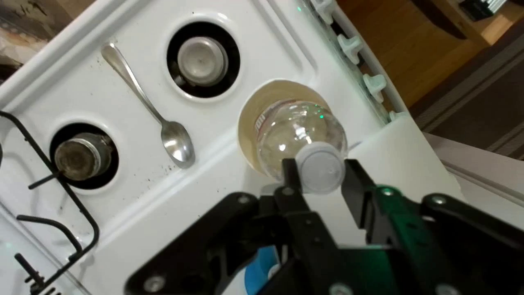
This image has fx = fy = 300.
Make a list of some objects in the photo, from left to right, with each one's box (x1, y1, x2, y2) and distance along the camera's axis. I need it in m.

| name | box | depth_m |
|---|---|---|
| white gas stove | [0, 0, 462, 295] | 0.451 |
| metal spoon | [101, 43, 195, 169] | 0.419 |

